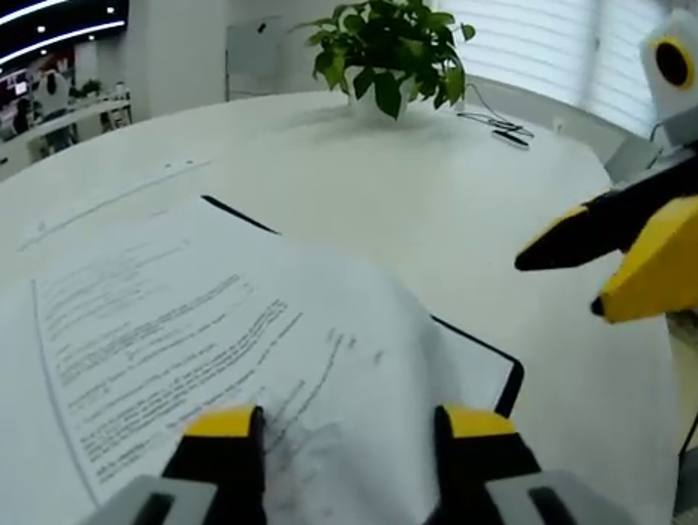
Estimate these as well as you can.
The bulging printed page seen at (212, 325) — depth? 6.2 inches
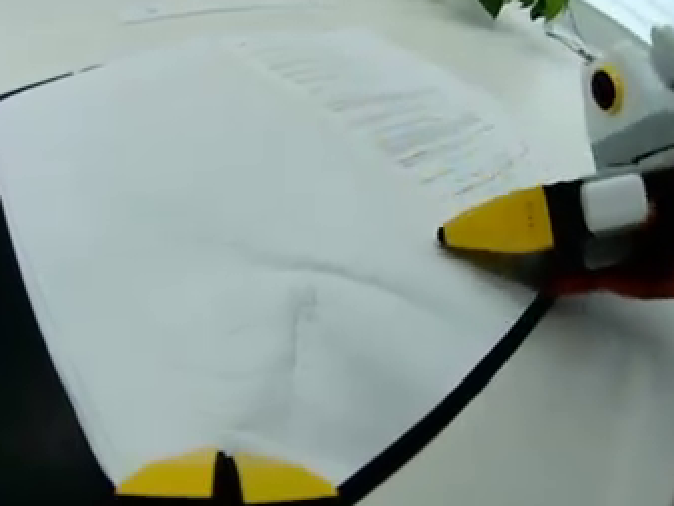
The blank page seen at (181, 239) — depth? 6.6 inches
